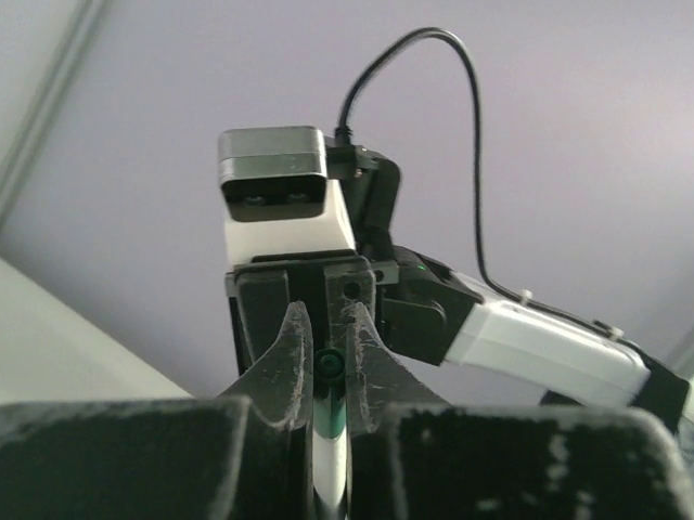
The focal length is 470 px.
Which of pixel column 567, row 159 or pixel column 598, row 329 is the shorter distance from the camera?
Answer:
pixel column 598, row 329
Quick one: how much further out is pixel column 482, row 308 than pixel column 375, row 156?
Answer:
4.6 cm
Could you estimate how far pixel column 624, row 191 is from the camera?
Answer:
67.5 cm
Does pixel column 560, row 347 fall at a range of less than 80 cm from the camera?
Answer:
yes
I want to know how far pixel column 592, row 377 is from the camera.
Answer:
36.1 cm
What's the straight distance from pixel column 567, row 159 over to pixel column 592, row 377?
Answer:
41.5 cm
